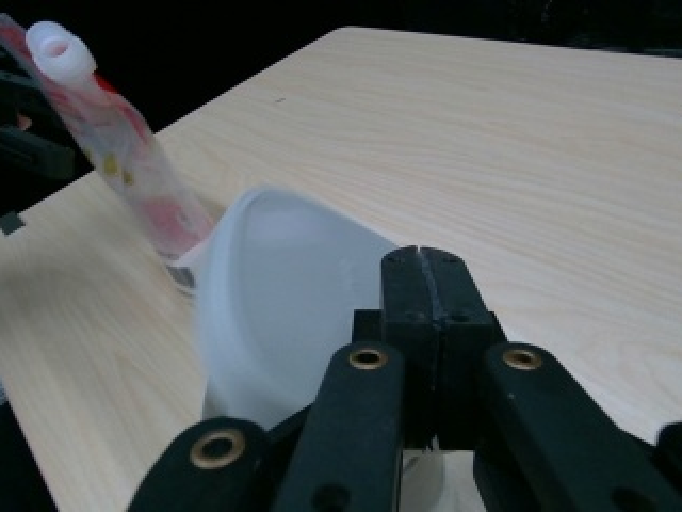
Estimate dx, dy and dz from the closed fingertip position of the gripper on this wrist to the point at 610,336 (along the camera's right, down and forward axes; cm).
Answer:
(13.2, 3.8, 13.5)

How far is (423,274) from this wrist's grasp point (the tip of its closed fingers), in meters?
0.008

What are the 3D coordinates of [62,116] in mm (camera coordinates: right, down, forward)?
(-138, -70, 242)

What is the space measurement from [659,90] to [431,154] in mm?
215

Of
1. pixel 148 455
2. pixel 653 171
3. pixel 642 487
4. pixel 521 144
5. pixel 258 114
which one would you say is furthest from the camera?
pixel 258 114

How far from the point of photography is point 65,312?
1.283 ft

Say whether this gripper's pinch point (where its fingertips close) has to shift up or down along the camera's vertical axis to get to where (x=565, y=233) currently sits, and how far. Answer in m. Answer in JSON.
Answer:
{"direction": "up", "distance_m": 0.022}

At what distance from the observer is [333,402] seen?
0.208 ft

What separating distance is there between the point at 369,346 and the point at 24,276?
473 millimetres

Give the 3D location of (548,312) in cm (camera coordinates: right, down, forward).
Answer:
(12.4, 3.4, 26.7)

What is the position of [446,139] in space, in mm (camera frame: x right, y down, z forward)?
(99, -108, 425)

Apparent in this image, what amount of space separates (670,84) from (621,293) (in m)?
0.261

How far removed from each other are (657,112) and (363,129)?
0.879 feet

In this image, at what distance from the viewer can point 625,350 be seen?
23.7 centimetres

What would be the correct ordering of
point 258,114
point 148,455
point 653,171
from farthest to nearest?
1. point 258,114
2. point 653,171
3. point 148,455

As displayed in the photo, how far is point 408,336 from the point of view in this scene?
81 millimetres

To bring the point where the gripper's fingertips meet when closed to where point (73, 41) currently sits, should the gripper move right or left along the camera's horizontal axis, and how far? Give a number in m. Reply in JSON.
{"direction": "left", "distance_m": 0.129}

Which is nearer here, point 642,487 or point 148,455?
point 642,487

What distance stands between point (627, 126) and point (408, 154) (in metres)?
0.187

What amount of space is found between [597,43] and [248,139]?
165.0 cm

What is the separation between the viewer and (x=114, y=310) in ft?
1.234

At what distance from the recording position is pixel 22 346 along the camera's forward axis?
1.231 feet

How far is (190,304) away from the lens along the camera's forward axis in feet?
1.175

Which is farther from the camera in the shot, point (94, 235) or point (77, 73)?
point (94, 235)

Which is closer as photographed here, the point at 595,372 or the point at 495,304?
the point at 595,372

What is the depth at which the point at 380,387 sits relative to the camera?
0.066 metres

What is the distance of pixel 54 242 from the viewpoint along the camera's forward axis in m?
0.477
